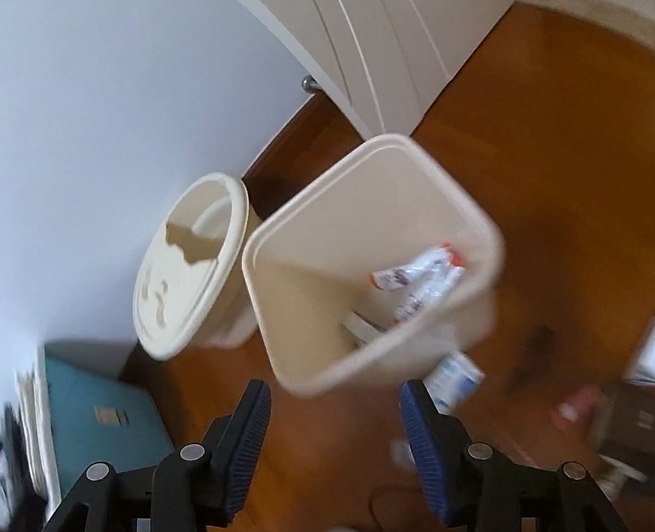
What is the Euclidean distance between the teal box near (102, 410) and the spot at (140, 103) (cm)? 73 centimetres
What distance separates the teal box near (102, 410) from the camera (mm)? 663 millimetres
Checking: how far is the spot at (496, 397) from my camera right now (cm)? 41 centimetres
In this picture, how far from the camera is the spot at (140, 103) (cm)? 53 centimetres
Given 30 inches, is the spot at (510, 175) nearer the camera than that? yes
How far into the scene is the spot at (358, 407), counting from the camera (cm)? 52 centimetres
